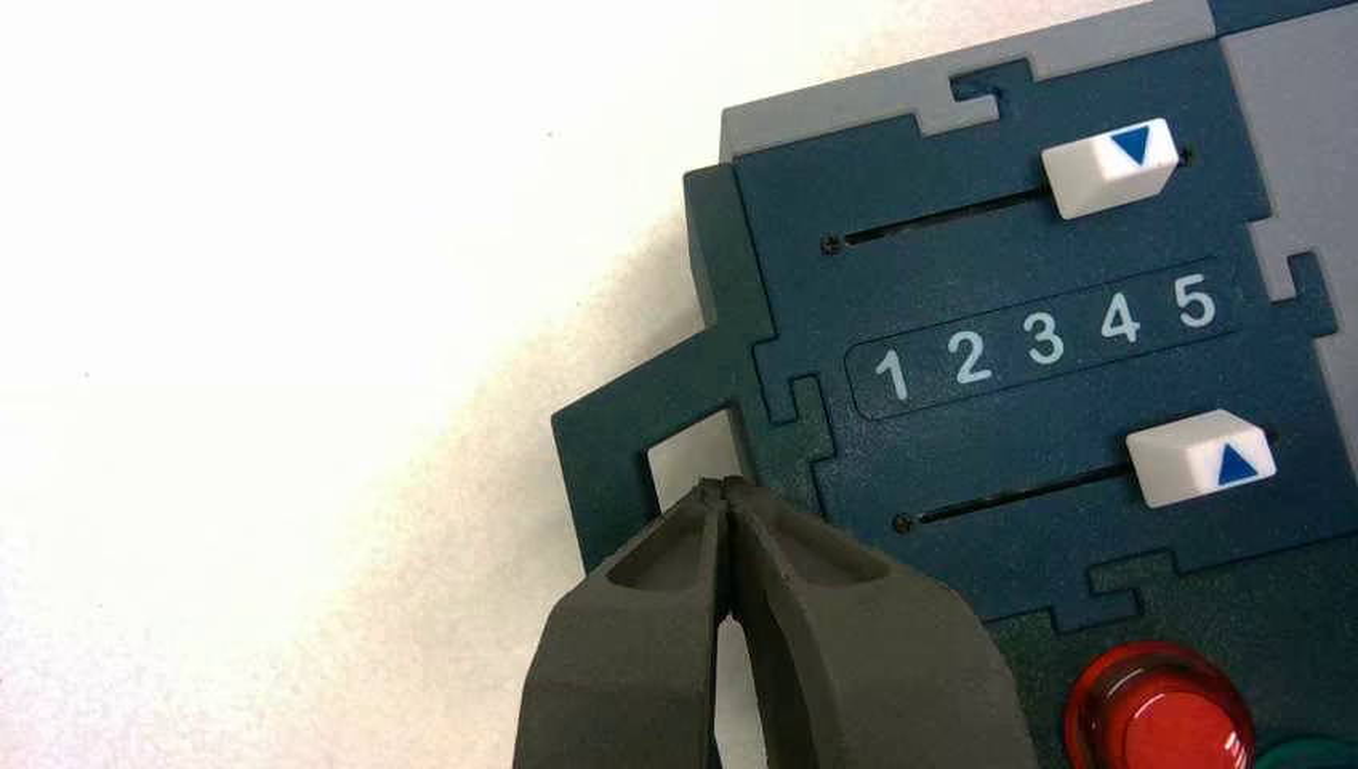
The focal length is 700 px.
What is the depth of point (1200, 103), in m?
0.137
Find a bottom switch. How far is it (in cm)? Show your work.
Pixel: (1200, 455)
Endpoints: (1191, 418), (1211, 493)
Span in pixels = √((1211 − 1191)² + (493 − 418)²) = 78 px
True span ≈ 1.4 cm
Distance = focal length × true span / span in pixels = 700 × 1.4 / 78 = 12.6 cm
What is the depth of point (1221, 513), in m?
0.132
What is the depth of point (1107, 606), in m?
0.132
